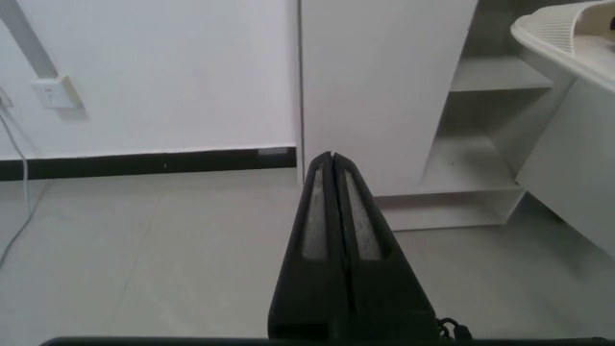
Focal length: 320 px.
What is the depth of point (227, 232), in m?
0.618
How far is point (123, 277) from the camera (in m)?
0.553
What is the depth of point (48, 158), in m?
0.694
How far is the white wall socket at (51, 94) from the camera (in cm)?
57.3
